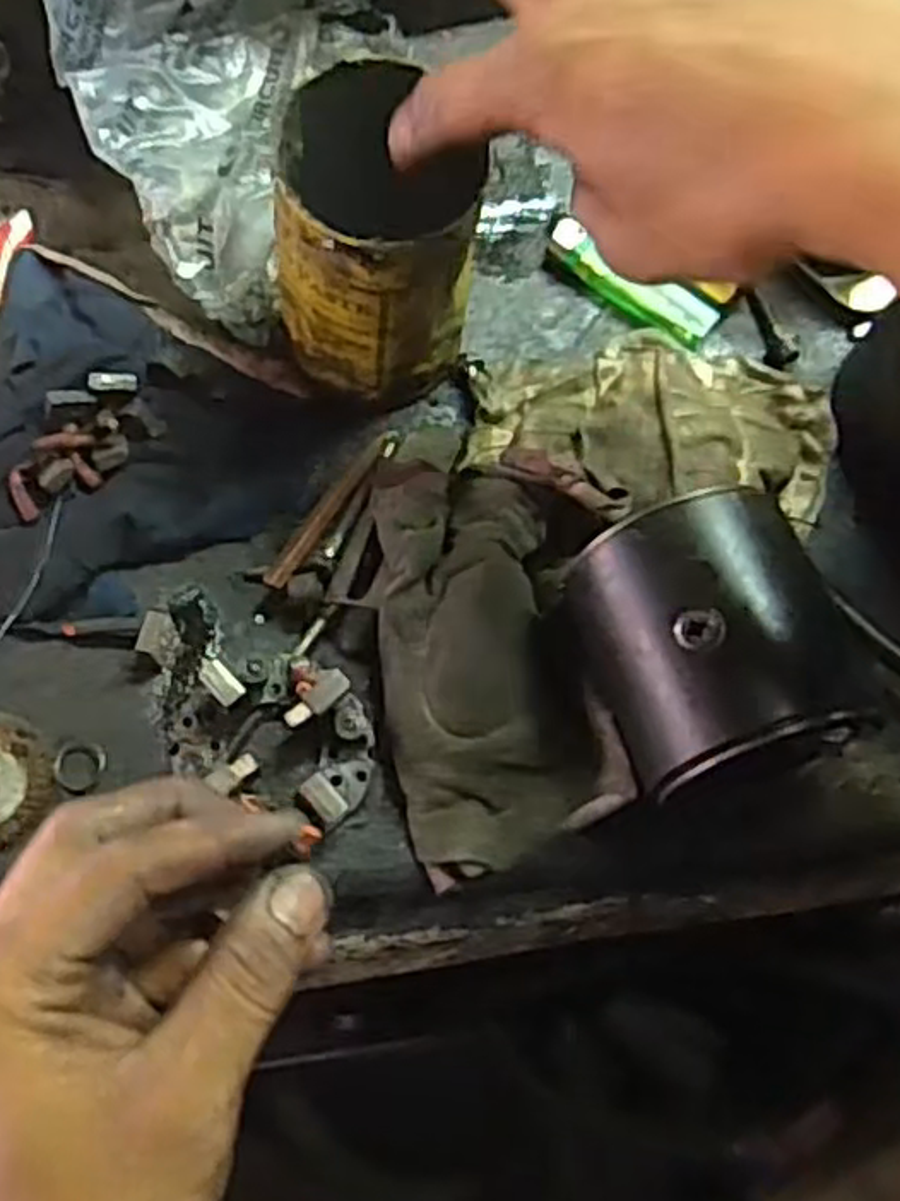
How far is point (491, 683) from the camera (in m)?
0.361
